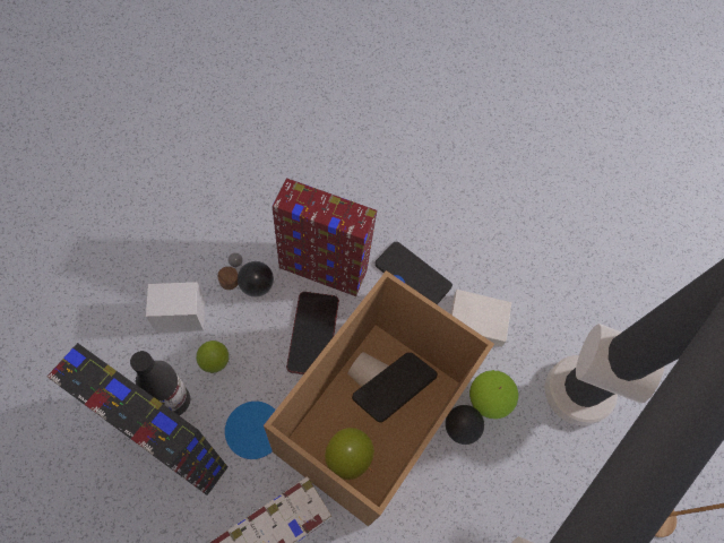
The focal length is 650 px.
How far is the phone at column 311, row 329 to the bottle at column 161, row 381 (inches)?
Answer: 12.1
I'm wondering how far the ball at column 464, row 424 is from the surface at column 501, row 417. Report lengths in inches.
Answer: 3.2
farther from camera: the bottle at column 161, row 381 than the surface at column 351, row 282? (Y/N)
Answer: N
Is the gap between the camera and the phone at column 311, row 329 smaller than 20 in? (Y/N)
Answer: N
